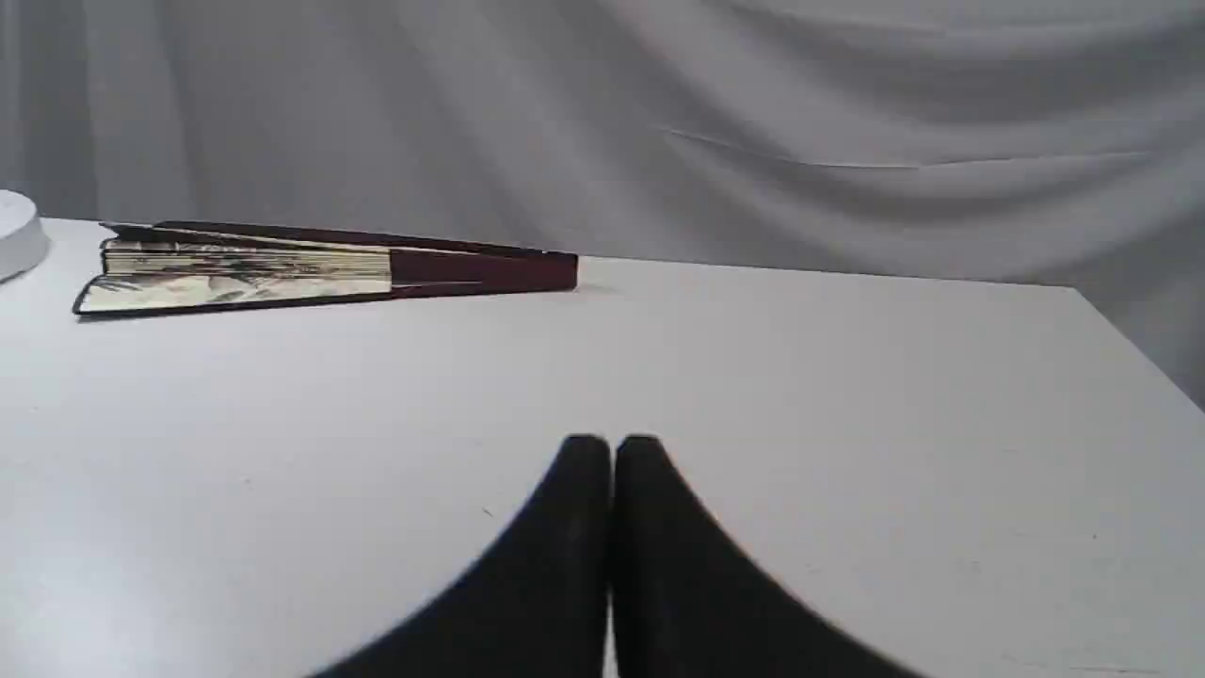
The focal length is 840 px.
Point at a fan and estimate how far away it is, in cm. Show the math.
Position in the image: (312, 268)
Edges: (101, 272), (560, 252)
Apparent span = sqrt((560 - 101)**2 + (272 - 252)**2) = 459 px
Physical span ~ 32.4 cm
Distance = focal length * physical span / apparent span = 840 * 32.4 / 459 = 59.3 cm
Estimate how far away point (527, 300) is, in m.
0.604
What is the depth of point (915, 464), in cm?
46.7
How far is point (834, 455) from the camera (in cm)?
46.9
